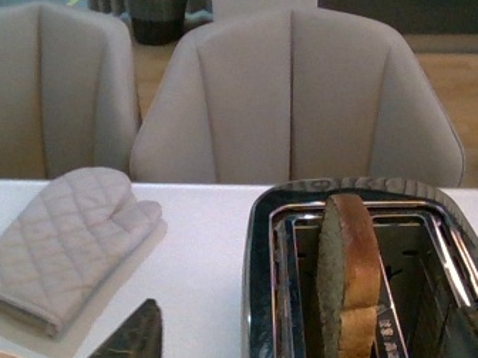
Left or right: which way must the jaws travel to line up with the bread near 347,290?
right
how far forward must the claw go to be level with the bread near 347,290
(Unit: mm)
157
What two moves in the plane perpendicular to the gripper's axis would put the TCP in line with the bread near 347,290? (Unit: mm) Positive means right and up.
[38, -123]
